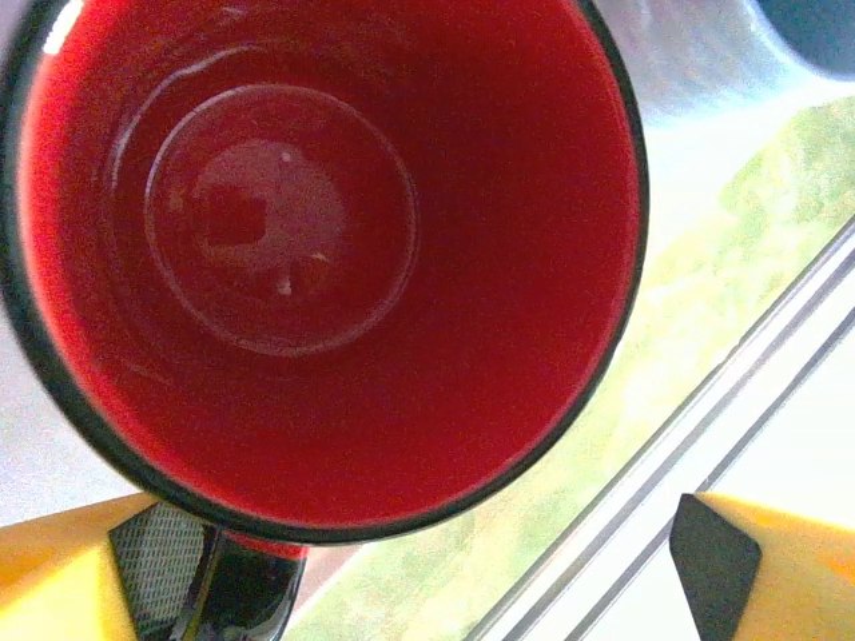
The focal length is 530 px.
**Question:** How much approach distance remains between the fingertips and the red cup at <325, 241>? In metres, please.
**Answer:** 0.062 metres

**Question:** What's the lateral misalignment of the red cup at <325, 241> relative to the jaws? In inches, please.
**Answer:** left: 1.2 inches

